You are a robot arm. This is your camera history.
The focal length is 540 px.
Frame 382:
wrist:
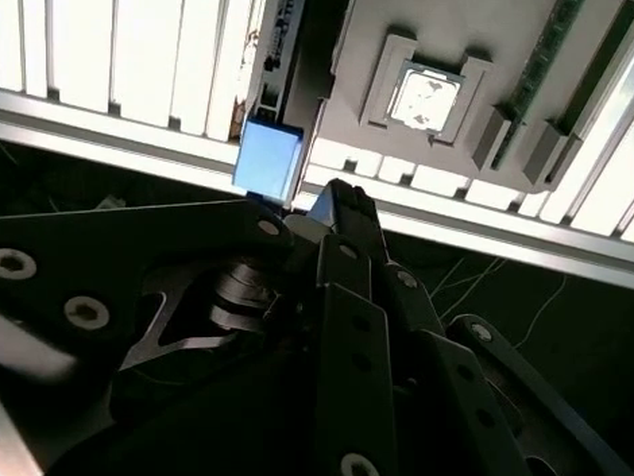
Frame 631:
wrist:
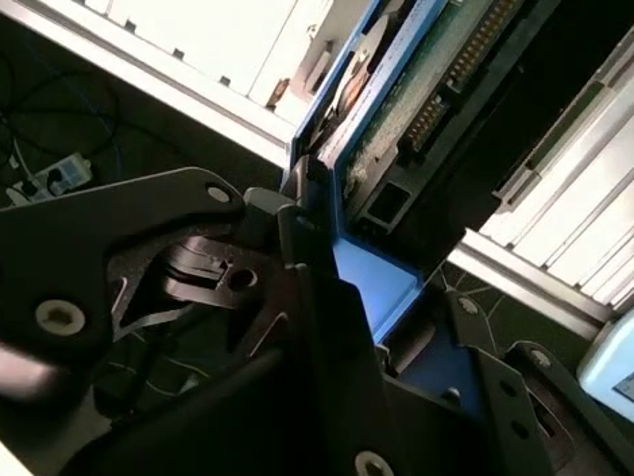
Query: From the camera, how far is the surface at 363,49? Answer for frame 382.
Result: Around 313 mm.
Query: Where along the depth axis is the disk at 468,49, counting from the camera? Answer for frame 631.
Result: Around 119 mm.
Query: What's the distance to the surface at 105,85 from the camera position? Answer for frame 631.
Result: Around 1234 mm.
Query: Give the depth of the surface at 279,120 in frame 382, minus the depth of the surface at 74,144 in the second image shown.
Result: -1113 mm.
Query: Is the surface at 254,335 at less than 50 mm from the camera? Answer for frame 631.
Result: No.
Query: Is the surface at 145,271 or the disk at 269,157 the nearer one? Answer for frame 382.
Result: The surface at 145,271.
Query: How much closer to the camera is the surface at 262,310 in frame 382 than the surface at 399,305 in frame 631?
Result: 22 mm.
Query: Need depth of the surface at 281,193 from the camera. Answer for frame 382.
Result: Around 197 mm.
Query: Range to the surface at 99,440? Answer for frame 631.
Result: Around 62 mm.
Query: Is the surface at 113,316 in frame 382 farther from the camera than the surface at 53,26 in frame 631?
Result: No.
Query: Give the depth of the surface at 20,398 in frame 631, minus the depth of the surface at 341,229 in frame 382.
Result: -76 mm.
